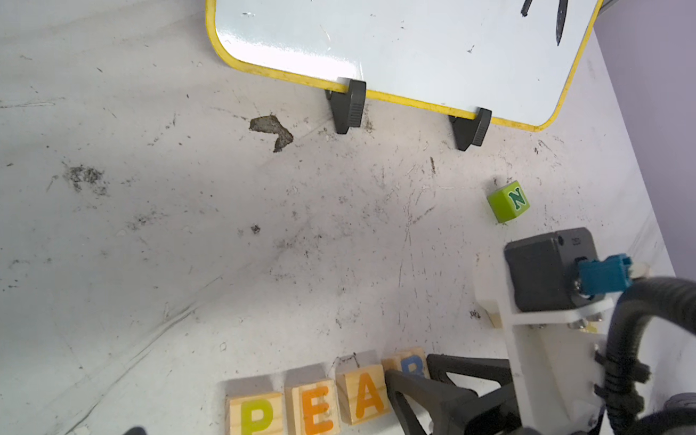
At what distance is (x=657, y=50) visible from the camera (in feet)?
2.024

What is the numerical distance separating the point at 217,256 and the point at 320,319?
79 mm

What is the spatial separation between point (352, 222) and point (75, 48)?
0.204m

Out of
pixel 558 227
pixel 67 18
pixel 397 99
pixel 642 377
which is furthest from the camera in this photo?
pixel 558 227

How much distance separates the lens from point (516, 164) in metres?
0.412

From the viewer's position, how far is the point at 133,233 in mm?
204

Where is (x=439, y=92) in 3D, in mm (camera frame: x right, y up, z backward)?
(78, 100, -321)

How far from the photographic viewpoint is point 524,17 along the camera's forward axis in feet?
1.093

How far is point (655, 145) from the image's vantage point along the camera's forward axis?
615 millimetres

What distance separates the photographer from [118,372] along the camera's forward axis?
0.590ft

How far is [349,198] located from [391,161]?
5.9 centimetres

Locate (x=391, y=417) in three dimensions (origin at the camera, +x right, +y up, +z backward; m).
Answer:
(0.031, -0.134, -0.248)

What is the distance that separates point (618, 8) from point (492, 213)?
21.54 inches

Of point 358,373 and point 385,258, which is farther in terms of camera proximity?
point 385,258

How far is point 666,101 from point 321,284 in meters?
0.671

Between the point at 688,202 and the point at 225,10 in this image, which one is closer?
the point at 225,10

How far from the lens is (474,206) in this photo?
1.174 ft

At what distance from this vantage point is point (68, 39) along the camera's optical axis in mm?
218

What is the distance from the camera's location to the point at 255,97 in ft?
0.888

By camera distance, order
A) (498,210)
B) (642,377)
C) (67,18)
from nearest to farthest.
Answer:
(642,377) < (67,18) < (498,210)

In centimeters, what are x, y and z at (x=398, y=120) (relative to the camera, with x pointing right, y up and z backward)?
(4.5, 8.2, -33.9)

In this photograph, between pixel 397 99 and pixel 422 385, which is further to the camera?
pixel 397 99

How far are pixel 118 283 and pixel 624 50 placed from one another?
81.3cm
